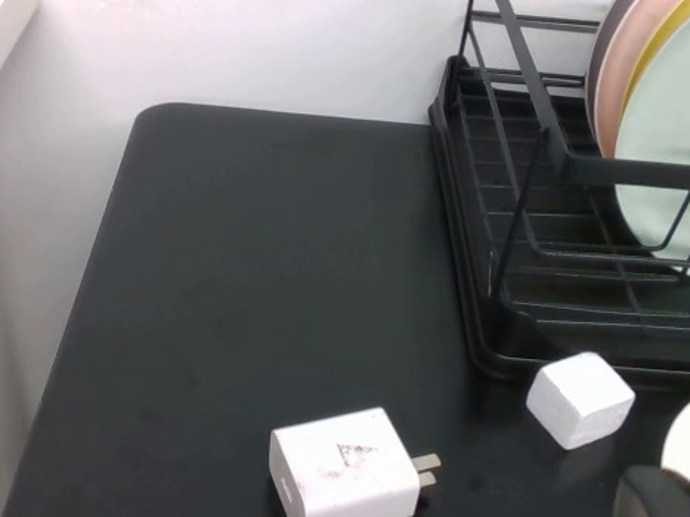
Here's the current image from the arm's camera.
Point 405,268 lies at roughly 54 centimetres from the camera.
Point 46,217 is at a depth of 77 centimetres.
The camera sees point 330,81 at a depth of 70 centimetres.
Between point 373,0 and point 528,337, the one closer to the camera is point 528,337.
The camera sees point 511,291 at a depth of 51 centimetres.
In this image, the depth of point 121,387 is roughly 44 centimetres.
